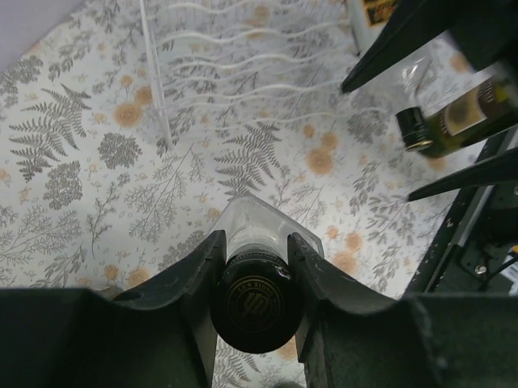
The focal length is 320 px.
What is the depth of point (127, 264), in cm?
44.8
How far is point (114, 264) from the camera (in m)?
0.45
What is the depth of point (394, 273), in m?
0.51
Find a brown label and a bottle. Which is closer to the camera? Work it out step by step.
Brown label: at (375, 12), depth ~ 36.0 cm
Bottle: at (484, 112), depth ~ 41.7 cm
Comparison: 36.0 < 41.7
Closer: brown label
